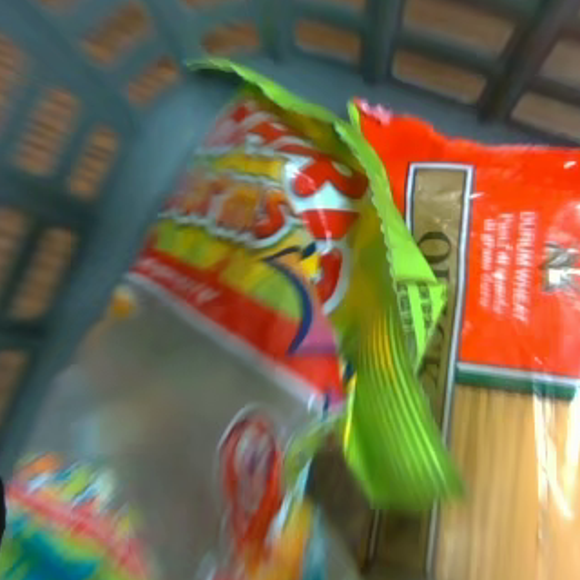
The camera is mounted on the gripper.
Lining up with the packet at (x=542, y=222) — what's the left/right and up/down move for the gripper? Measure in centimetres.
5.9 cm to the right; 2.3 cm up
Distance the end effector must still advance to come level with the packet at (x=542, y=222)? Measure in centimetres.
6.7 cm
